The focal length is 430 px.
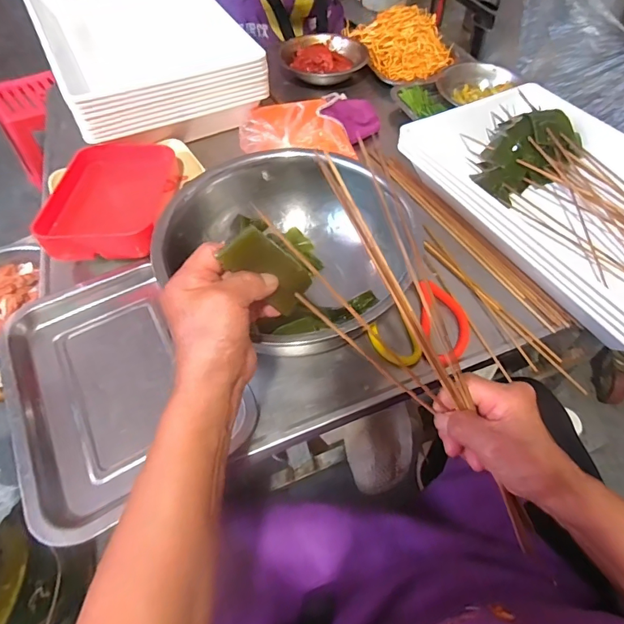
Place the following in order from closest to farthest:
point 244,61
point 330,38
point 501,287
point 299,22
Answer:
point 501,287, point 244,61, point 330,38, point 299,22

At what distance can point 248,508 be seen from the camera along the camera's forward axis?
0.490 metres

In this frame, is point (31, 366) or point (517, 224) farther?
point (517, 224)

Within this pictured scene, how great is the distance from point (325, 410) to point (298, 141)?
0.400m

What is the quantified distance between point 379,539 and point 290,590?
0.104 metres

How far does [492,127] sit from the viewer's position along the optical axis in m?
0.586

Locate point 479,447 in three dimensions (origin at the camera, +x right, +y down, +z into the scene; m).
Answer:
(0.124, 0.097, 0.310)

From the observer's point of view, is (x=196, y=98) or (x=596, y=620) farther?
(x=196, y=98)

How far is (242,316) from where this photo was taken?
296mm

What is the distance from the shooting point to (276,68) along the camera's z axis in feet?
2.547

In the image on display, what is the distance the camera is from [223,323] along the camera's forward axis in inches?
11.42

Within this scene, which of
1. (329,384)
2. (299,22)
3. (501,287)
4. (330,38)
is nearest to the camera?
(329,384)

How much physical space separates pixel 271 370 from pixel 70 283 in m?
0.272

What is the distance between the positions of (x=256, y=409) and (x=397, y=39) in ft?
2.330

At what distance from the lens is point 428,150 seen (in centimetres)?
58.5

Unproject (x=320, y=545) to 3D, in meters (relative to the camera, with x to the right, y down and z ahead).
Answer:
(0.015, 0.250, 0.492)

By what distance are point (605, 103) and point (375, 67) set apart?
16.50 inches

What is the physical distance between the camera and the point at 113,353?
0.469 m

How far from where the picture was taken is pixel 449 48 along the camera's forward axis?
773 mm

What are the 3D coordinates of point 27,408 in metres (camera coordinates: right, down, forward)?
(-0.249, 0.083, 0.429)

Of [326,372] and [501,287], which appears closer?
[326,372]

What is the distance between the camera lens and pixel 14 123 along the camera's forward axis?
114.4 cm

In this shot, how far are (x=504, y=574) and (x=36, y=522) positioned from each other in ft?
1.333
